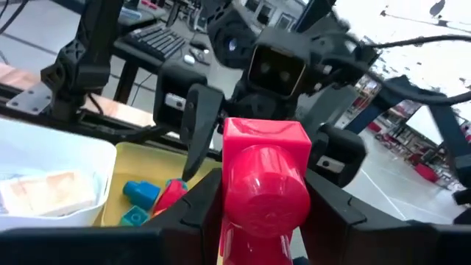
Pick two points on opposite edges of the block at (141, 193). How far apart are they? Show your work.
Actual size ≈ 5.9 cm
Opposite edges: (124, 186), (155, 199)
Apparent size = sqrt((155 - 124)^2 + (199 - 186)^2) = 34 px
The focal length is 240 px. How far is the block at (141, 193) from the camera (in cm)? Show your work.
Depth = focal length * actual size / apparent size = 240 * 5.9 / 34 = 41.6 cm
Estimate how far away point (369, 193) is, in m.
3.026
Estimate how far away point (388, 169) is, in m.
4.259
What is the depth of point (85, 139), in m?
0.374
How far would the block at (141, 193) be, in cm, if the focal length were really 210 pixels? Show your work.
Depth = focal length * actual size / apparent size = 210 * 5.9 / 34 = 36.4 cm
